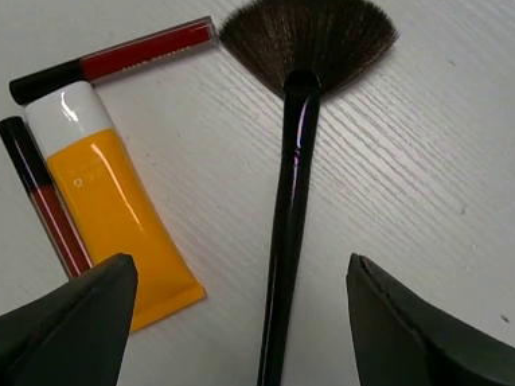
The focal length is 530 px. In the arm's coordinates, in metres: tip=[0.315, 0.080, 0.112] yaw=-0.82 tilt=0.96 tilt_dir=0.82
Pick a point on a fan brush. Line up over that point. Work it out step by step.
Fan brush: at (305, 41)
Going straight down, the gripper lands at: (268, 259)
Error right in the picture ≈ 0.017 m
Error up in the picture ≈ 0.098 m
Picture right, in the arm's axes = (cos(yaw), sin(yaw)) = (cos(-0.82), sin(-0.82)) = (0.682, -0.731)
Picture up, in the arm's axes = (-sin(yaw), cos(yaw)) = (0.731, 0.682)
Move = error right · picture right + error up · picture up = 0.017 · (0.682, -0.731) + 0.098 · (0.731, 0.682) = (0.083, 0.054) m
New position = tip + move = (0.315, 0.080) + (0.083, 0.054) = (0.398, 0.134) m
Distance to move = √(0.083² + 0.054²) = 0.099 m
Already lined up (within 0.02 m)? 0.099 ≥ 0.02, so no
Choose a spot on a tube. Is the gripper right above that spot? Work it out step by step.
Tube: at (117, 221)
Going straight down, the gripper lands at: (268, 259)
Error right in the picture ≈ -0.068 m
Error up in the picture ≈ 0.017 m
Picture right, in the arm's axes = (cos(yaw), sin(yaw)) = (cos(-0.82), sin(-0.82)) = (0.682, -0.731)
Picture up, in the arm's axes = (-sin(yaw), cos(yaw)) = (0.731, 0.682)
Move = error right · picture right + error up · picture up = -0.068 · (0.682, -0.731) + 0.017 · (0.731, 0.682) = (-0.034, 0.061) m
New position = tip + move = (0.315, 0.080) + (-0.034, 0.061) = (0.281, 0.141) m
Distance to move = √((-0.034)² + 0.061²) = 0.070 m
Lined up (within 0.02 m)? 0.070 ≥ 0.02, so no
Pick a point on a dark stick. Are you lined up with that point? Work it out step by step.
Dark stick: at (303, 88)
Going straight down, the gripper lands at: (268, 259)
Error right in the picture ≈ 0.016 m
Error up in the picture ≈ 0.078 m
Picture right, in the arm's axes = (cos(yaw), sin(yaw)) = (cos(-0.82), sin(-0.82)) = (0.682, -0.731)
Picture up, in the arm's axes = (-sin(yaw), cos(yaw)) = (0.731, 0.682)
Move = error right · picture right + error up · picture up = 0.016 · (0.682, -0.731) + 0.078 · (0.731, 0.682) = (0.068, 0.042) m
New position = tip + move = (0.315, 0.080) + (0.068, 0.042) = (0.383, 0.122) m
Distance to move = √(0.068² + 0.042²) = 0.080 m
Lined up (within 0.02 m)? 0.080 ≥ 0.02, so no
